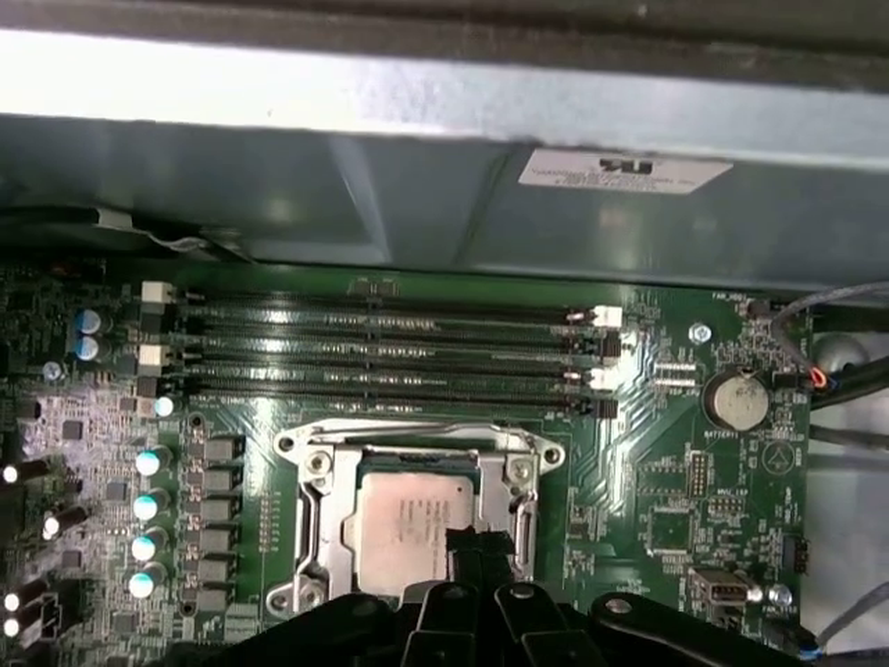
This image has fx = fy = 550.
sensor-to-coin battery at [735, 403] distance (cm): 19.4
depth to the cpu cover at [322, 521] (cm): 18.8
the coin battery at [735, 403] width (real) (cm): 2.3
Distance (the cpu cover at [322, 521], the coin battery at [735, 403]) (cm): 15.1
